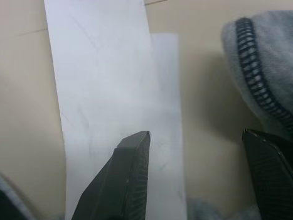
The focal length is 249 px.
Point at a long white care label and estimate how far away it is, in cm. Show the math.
Position in the image: (103, 76)
Edge pixels: (61, 126), (181, 114)
Span in pixels = √((181 − 61)² + (126 − 114)²) = 121 px
True span ≈ 5.0 cm
Distance = focal length × true span / span in pixels = 249 × 5.0 / 121 = 10.3 cm
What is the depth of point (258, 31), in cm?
8.2
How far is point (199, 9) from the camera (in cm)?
11.7
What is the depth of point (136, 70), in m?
0.110
